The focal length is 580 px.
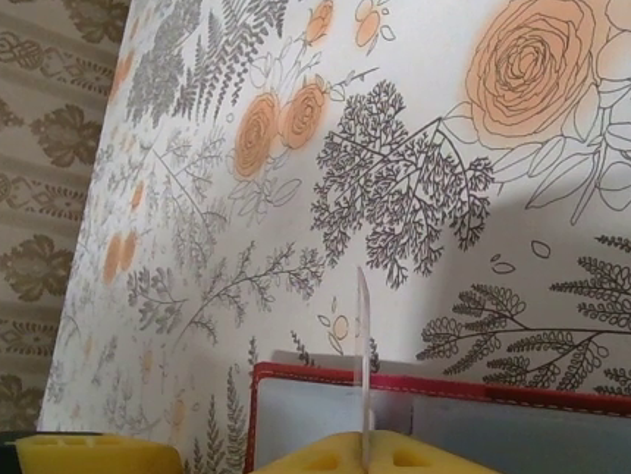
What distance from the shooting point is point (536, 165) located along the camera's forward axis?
124 mm

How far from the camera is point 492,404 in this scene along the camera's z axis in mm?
117

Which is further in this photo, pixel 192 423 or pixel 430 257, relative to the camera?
pixel 192 423

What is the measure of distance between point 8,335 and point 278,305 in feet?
1.569

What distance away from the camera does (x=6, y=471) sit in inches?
8.40

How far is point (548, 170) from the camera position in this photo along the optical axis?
0.121m

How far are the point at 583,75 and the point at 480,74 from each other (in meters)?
0.032

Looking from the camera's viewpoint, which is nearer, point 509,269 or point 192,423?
point 509,269

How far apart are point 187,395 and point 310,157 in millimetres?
125

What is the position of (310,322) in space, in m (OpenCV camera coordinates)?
(-0.001, 0.028, 0.188)

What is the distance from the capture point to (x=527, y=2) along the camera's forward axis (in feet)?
0.449

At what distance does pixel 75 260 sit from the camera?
21.17 inches

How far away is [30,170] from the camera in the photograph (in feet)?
1.973

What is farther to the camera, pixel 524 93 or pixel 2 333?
pixel 2 333

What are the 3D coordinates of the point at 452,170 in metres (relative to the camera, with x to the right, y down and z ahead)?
(0.036, -0.017, 0.147)

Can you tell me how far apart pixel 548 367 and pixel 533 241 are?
0.027m

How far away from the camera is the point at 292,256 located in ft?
0.677

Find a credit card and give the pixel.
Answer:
[363, 338]
